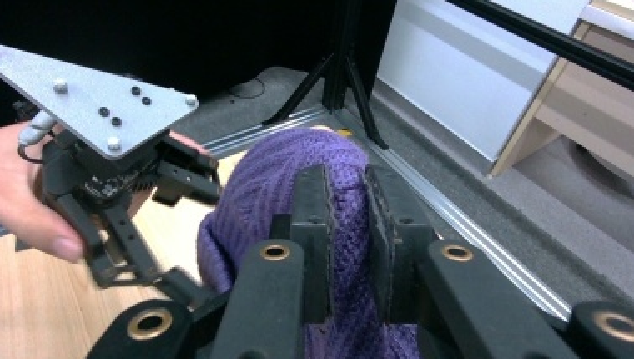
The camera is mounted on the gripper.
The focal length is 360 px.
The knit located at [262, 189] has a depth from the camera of 14.2 cm.
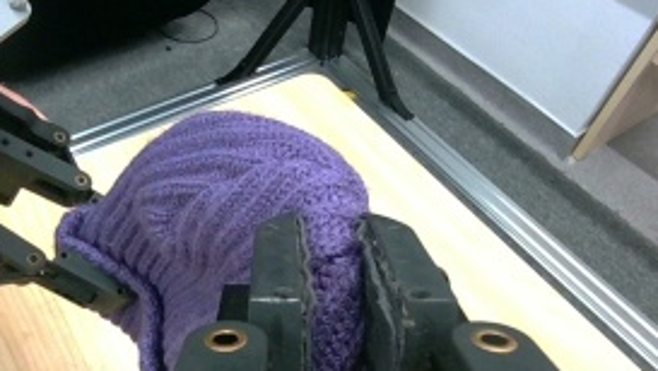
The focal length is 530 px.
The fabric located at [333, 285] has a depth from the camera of 9.8 cm.
